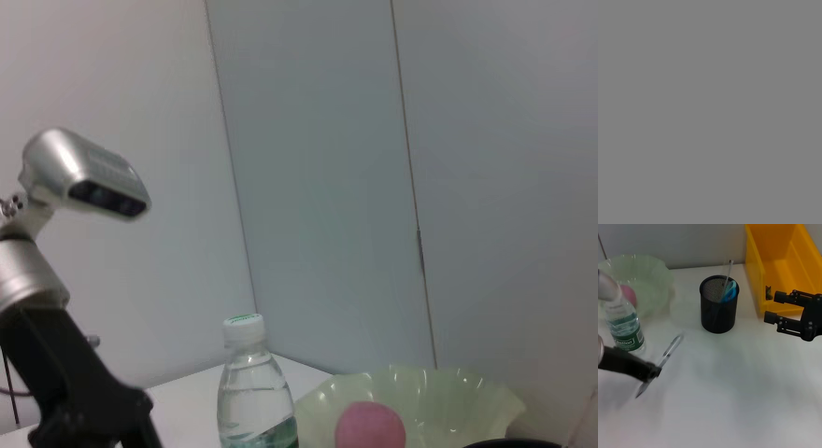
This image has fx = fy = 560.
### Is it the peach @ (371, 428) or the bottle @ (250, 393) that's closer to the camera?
Depth-wise, of the peach @ (371, 428) and the bottle @ (250, 393), the nearer is the bottle.

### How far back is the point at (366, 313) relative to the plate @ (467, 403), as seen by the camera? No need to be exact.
Taking the plate @ (467, 403) as the reference, the point at (366, 313) is farther away by 6 inches.

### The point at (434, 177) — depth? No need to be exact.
The distance from the camera to the point at (434, 177) is 24 inches.

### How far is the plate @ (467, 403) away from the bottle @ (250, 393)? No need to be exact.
The actual distance between the plate @ (467, 403) and the bottle @ (250, 393) is close to 10 inches.

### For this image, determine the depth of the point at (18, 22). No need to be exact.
The point at (18, 22) is at a depth of 31 inches.

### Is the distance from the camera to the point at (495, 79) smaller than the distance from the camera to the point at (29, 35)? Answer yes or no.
yes

